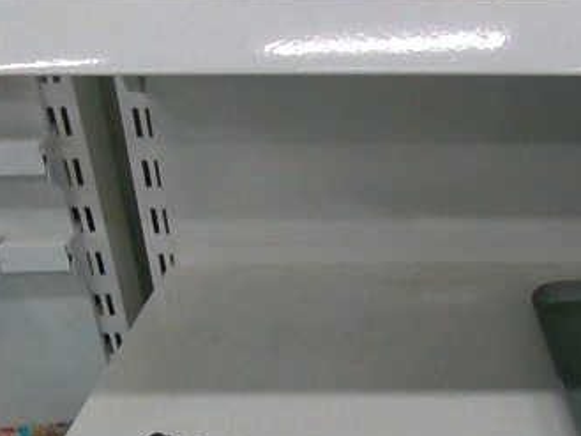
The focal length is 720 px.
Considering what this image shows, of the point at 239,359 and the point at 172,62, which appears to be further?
the point at 239,359

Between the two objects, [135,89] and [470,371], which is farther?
[135,89]

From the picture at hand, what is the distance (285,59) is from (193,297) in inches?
16.39

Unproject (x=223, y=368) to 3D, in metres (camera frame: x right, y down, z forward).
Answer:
(-0.051, 0.116, 0.557)

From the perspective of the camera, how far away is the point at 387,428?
0.469 m

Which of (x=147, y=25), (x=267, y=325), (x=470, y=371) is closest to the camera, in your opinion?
(x=147, y=25)

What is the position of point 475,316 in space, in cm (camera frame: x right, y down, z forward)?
(15.6, 8.3, 58.6)

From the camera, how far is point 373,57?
0.880ft

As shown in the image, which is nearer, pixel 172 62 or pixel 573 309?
pixel 172 62

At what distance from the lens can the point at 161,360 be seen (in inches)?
22.54

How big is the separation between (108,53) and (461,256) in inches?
18.22

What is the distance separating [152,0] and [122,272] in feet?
1.643

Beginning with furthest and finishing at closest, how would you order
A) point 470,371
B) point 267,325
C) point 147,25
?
1. point 267,325
2. point 470,371
3. point 147,25

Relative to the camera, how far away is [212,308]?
641mm

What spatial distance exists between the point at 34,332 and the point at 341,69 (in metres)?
0.589

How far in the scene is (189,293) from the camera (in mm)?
663

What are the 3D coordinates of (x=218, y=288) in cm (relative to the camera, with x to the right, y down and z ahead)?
(-6.5, 6.5, 66.9)

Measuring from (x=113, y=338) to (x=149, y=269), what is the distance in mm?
85

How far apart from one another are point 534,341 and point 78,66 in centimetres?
40.7

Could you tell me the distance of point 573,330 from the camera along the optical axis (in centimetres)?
55.2

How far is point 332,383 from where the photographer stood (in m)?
0.522

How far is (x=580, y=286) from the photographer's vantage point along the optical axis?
0.597m

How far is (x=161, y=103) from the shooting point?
65.8 cm
